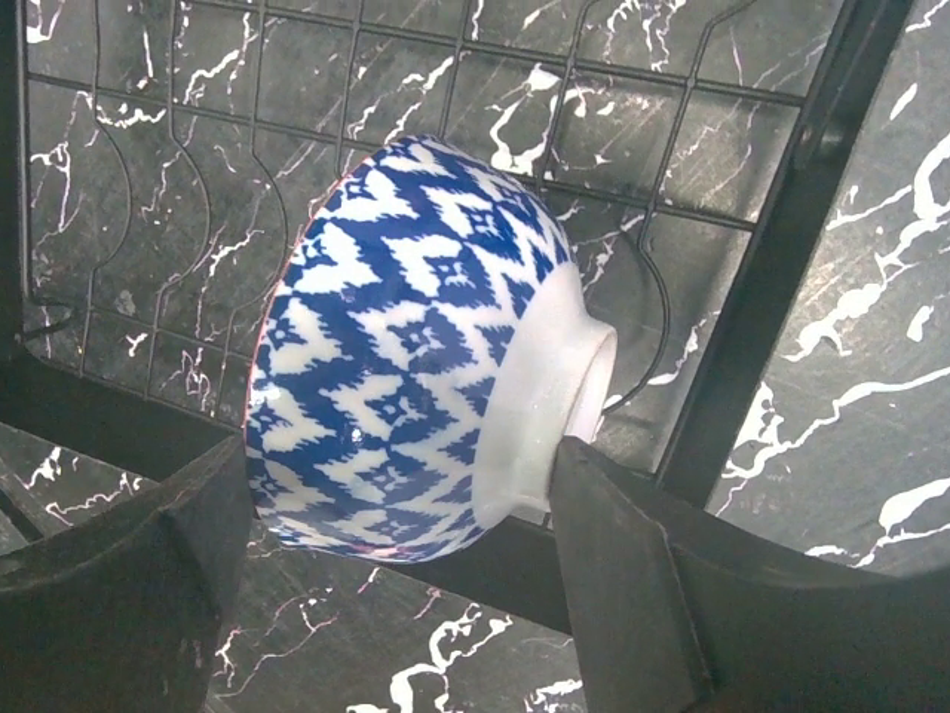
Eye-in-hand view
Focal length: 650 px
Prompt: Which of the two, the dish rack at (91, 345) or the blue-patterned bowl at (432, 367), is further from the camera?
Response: the dish rack

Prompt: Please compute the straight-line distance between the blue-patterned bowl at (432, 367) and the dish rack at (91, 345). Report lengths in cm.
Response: 25.6 centimetres

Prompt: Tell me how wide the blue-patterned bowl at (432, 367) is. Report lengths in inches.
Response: 2.6 inches

